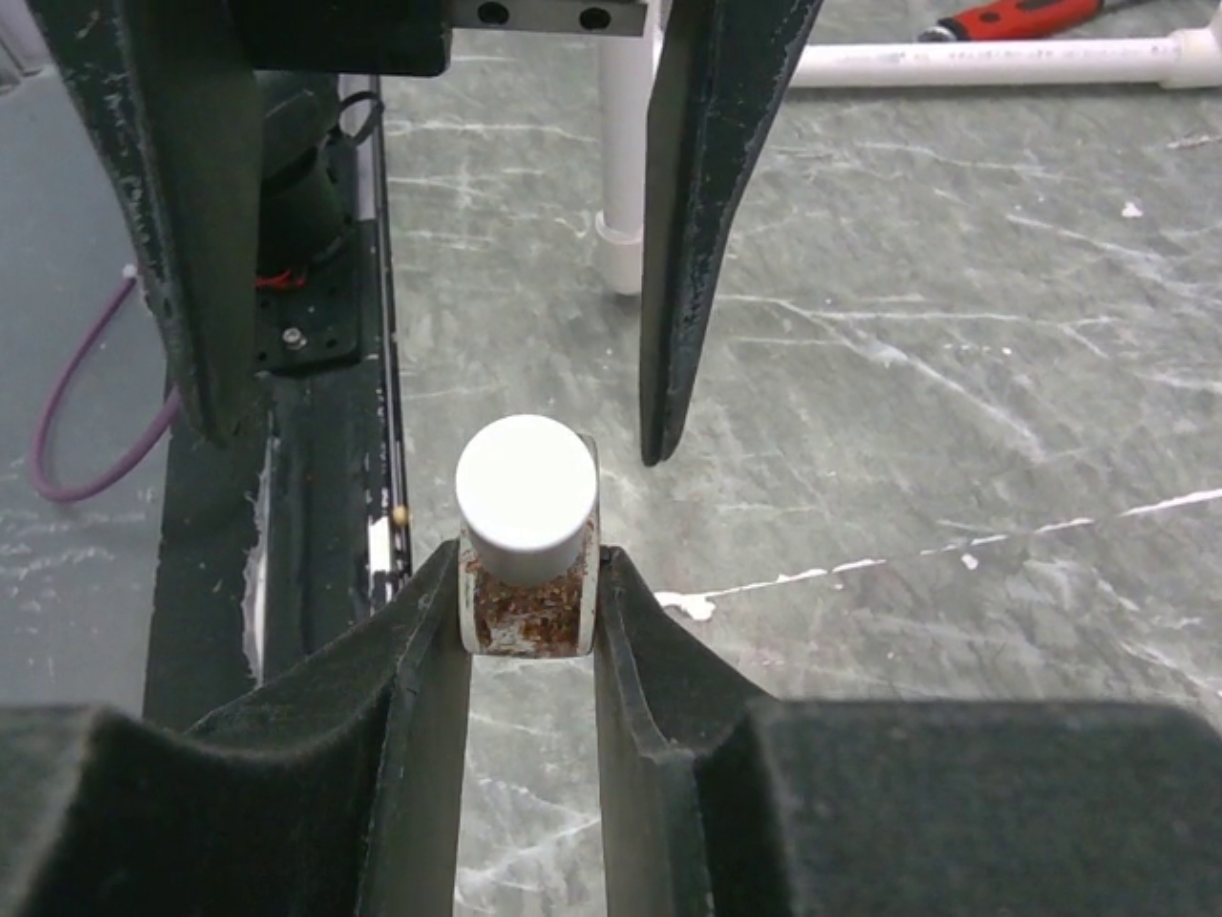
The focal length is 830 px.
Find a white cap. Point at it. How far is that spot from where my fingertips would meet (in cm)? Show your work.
Where the fingertips would meet: pixel (532, 559), depth ≈ 14.9 cm
White cap: pixel (524, 476), depth ≈ 9.0 cm
Ahead = object depth - fingertip depth = 9.0 - 14.9 = -5.9 cm
Right of the fingertips ≈ 0.1 cm
Down from the fingertips ≈ -1.6 cm
Total distance = sqrt(ahead^2 + right^2 + down^2) = sqrt((-5.9)^2 + 0.1^2 + (-1.6)^2) = 6.1 cm
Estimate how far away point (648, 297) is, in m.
0.143
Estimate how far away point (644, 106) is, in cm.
37.3
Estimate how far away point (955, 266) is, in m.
0.467
